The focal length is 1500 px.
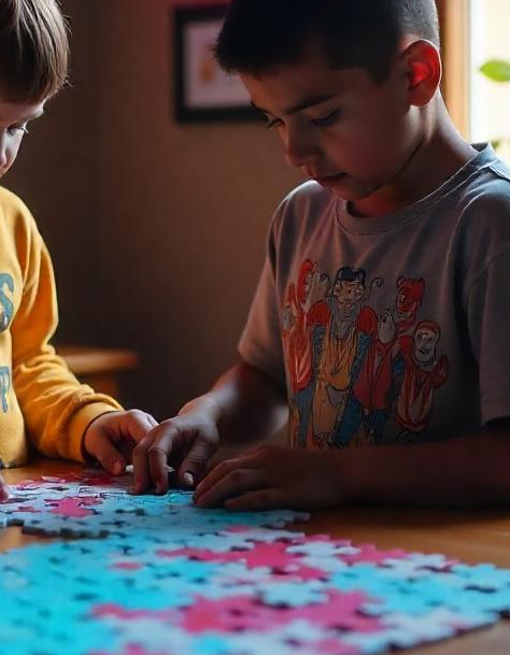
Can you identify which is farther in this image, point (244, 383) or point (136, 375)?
point (136, 375)

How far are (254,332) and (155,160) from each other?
5.94ft

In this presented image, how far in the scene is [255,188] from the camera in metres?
3.44

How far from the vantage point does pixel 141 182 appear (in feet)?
12.2

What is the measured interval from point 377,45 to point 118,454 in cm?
54

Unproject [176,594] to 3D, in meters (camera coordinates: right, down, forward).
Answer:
(-0.06, 0.19, 1.08)

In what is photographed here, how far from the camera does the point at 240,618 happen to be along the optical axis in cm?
102

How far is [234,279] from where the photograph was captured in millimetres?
3518

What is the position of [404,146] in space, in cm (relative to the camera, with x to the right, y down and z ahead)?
(16, -20, 166)

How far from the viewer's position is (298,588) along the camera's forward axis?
1098 mm

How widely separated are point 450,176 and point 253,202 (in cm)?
178

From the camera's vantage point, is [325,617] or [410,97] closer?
[325,617]

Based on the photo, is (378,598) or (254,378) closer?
(378,598)

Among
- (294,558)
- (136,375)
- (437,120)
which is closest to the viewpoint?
(294,558)

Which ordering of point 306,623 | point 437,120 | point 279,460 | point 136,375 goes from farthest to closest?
point 136,375
point 437,120
point 279,460
point 306,623

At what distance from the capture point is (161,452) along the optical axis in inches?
61.6

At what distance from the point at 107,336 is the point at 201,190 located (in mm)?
515

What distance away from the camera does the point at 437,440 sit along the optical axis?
160cm

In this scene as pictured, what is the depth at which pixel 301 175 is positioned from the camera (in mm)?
3350

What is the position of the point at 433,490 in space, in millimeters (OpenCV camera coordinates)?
(170, 156, 1466)

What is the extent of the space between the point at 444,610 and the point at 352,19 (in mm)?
762

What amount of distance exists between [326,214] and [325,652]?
3.12ft

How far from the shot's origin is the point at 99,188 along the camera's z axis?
3840 millimetres
